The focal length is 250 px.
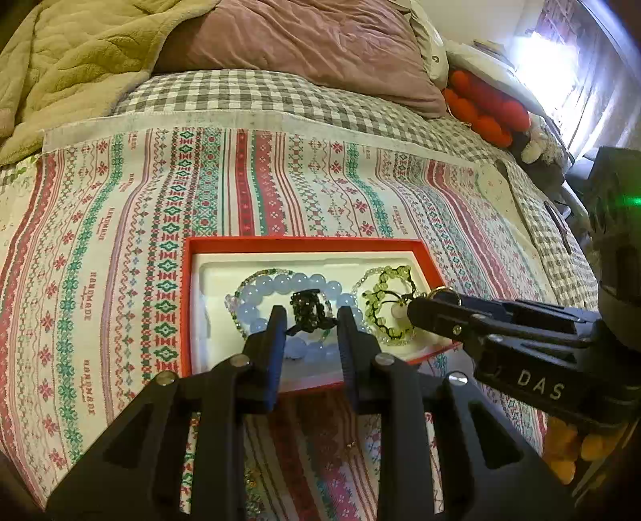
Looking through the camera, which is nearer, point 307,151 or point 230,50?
point 307,151

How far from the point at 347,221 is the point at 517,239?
38.1cm

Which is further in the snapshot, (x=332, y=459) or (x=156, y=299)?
(x=156, y=299)

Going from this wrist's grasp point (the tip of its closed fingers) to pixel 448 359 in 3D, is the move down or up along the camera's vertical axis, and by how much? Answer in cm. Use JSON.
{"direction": "down", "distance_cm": 6.4}

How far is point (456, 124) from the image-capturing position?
0.606m

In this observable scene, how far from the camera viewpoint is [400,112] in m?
0.457

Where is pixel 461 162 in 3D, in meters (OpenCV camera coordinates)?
(0.305, -0.182, 0.407)

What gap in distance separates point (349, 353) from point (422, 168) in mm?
373

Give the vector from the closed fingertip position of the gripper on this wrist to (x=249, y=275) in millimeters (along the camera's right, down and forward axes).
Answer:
(-37, -21, 18)

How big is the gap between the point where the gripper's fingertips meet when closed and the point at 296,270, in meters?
0.039

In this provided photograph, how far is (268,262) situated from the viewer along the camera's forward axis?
6.09 inches

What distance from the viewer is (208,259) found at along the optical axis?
141 millimetres

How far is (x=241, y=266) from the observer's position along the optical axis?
5.90 inches

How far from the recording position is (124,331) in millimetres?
129

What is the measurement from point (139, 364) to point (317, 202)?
0.218 metres

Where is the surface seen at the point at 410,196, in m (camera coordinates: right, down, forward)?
(0.135, -0.076, 0.308)

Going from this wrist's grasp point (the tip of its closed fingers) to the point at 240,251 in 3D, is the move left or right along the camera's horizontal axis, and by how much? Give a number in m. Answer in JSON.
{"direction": "left", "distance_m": 0.043}

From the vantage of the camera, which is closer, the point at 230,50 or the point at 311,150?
the point at 311,150

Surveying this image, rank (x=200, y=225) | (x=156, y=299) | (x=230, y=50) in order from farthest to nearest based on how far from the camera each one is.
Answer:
(x=230, y=50)
(x=200, y=225)
(x=156, y=299)

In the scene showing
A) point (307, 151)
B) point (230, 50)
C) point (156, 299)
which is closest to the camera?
point (156, 299)

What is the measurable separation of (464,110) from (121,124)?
3.250 ft

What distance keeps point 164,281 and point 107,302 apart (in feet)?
0.167

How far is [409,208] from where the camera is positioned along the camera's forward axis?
290 millimetres

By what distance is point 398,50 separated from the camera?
0.499 meters

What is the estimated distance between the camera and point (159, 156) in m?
0.229

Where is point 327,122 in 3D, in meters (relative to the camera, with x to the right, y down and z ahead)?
(0.026, -0.194, 0.330)

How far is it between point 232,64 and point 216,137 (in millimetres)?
282
